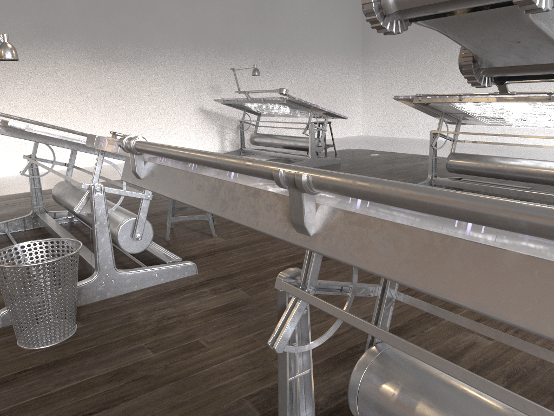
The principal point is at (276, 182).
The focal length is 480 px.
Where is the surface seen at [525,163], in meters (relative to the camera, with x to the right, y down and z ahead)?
(2.04, -0.16, 3.94)

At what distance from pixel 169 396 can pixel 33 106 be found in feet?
20.0

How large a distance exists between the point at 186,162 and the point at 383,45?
383 inches

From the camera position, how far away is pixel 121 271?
2.42 meters

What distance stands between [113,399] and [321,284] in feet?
3.12

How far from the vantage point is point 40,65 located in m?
6.60

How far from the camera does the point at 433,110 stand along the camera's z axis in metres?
4.33

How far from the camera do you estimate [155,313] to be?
2.21m

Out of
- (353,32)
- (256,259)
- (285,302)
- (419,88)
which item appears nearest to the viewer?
(285,302)

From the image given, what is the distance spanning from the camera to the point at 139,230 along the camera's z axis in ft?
8.22

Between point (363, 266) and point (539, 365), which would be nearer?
point (363, 266)

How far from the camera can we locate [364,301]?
2.25 m

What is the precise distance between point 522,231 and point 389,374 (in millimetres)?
942

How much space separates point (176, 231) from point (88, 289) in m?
1.24

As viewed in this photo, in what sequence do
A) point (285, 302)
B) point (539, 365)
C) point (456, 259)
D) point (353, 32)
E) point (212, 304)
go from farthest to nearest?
point (353, 32) > point (212, 304) > point (539, 365) > point (285, 302) > point (456, 259)

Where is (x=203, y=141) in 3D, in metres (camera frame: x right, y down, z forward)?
(-1.27, -0.71, 8.22)

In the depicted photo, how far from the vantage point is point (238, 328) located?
6.70 ft

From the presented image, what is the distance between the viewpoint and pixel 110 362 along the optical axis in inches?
71.4

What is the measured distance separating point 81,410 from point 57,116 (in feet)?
19.9

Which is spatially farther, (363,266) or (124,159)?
(124,159)

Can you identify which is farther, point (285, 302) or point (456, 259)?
point (285, 302)

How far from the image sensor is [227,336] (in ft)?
6.49

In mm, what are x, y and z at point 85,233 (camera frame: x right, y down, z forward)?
(-1429, 375, 3580)
